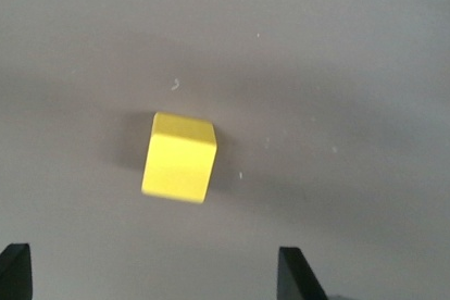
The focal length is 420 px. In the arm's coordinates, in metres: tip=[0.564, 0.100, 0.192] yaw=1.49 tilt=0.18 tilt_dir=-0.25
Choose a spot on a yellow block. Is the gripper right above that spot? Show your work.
Yellow block: pixel (182, 150)
Spot straight below the gripper: (178, 107)
Offset right in the image ≈ 0.004 m
Offset up in the image ≈ -0.017 m
Image right, in the arm's axes = (cos(yaw), sin(yaw)) = (cos(1.49), sin(1.49)) = (0.081, 0.997)
Image up, in the arm's axes = (-sin(yaw), cos(yaw)) = (-0.997, 0.081)
Move = offset right × image right + offset up × image up = 0.004 × (0.081, 0.997) + (-0.017) × (-0.997, 0.081) = (0.017, 0.003) m
New position = tip + move = (0.564, 0.100) + (0.017, 0.003) = (0.581, 0.103) m
Distance to move = √(0.017² + 0.003²) = 0.017 m
Lined up (within 0.02 m)? 0.017 < 0.02, so yes
